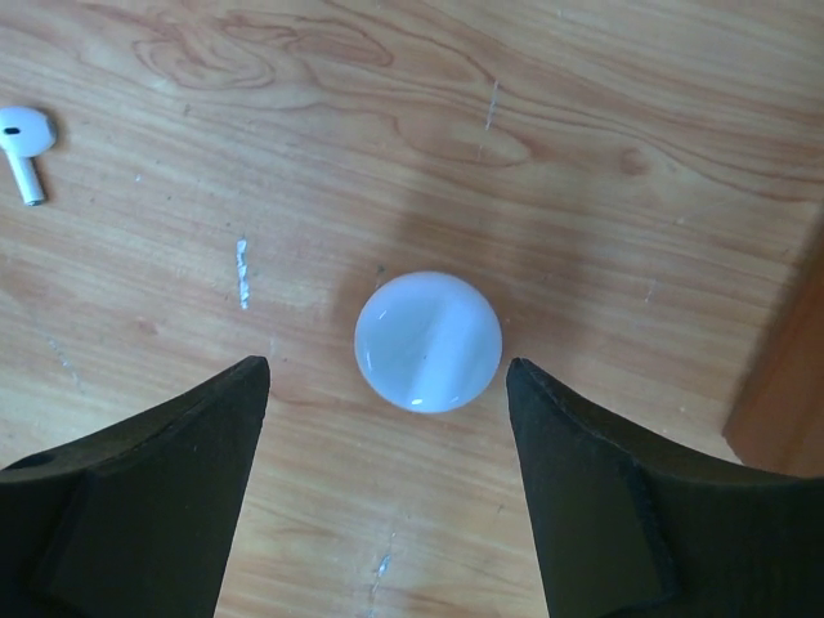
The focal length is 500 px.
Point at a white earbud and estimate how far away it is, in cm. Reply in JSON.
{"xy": [27, 129], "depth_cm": 16.3}
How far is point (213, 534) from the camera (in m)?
0.110
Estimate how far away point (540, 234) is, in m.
0.165
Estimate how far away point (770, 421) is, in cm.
16.1
